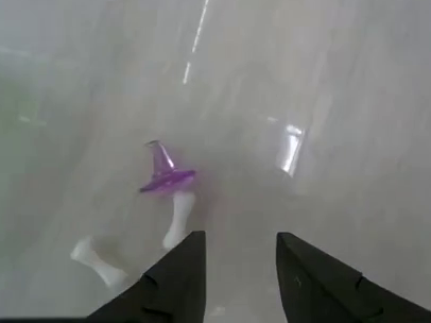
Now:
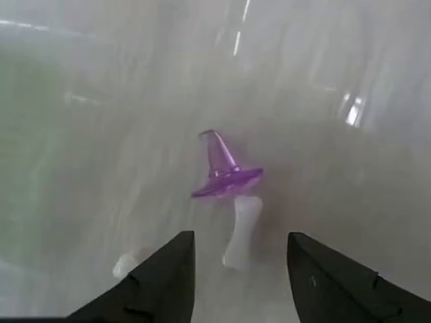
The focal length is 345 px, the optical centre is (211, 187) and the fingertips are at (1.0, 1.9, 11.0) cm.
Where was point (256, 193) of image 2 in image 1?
[190, 190]
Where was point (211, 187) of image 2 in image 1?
[155, 184]
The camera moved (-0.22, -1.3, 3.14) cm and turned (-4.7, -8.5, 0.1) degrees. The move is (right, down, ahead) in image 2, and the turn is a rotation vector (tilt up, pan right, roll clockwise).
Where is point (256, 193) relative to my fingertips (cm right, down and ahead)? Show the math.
In image 1: (190, 190)
Lens distortion: small
Without the rotation = (190, 190) rotated by (4.7, 8.5, -0.1) degrees = (241, 162)
Disparity in y = 162 − 193 = -31 px
Pixels from centre = 162 − 187 = -25 px
Depth = (focal length × move down − pixels from centre × move ahead) ÷ disparity = (345 × (-1.3) − (-25) × 3.14) ÷ (-31) = (-448.5 − (-78.5)) ÷ (-31) = -370 ÷ (-31) = 11.9 cm
Right of the camera = (x − centre x) × depth ÷ focal length = (256 − 211) × 11.9 ÷ 345 = 1.6 cm
Down from the camera = (y − centre y) × depth ÷ focal length = (193 − 187) × 11.9 ÷ 345 = 0.2 cm
Offset = (right, down, depth) − fingertips = (1.6, 0.2, 11.9) − (1.0, 1.9, 11.0) = (0.6, -1.7, 0.9) cm
Between the fingers? maybe
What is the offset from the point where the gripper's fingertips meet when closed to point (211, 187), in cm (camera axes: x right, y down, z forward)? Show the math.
In image 1: (155, 184)
Lens distortion: small
Without the rotation = (155, 184) rotated by (4.7, 8.5, -0.1) degrees = (207, 156)
Disparity in y = 156 − 187 = -31 px
Pixels from centre = 156 − 187 = -31 px
Depth = (focal length × move down − pixels from centre × move ahead) ÷ disparity = (345 × (-1.3) − (-31) × 3.14) ÷ (-31) = (-448.5 − (-97.34)) ÷ (-31) = -351.16 ÷ (-31) = 11.3 cm
Right of the camera = (x − centre x) × depth ÷ focal length = (211 − 211) × 11.3 ÷ 345 = 0.0 cm
Down from the camera = (y − centre y) × depth ÷ focal length = (187 − 187) × 11.3 ÷ 345 = 0.0 cm
Offset = (right, down, depth) − fingertips = (0.0, 0.0, 11.3) − (1.0, 1.9, 11.0) = (-1.0, -1.9, 0.3) cm
Between the fingers? maybe
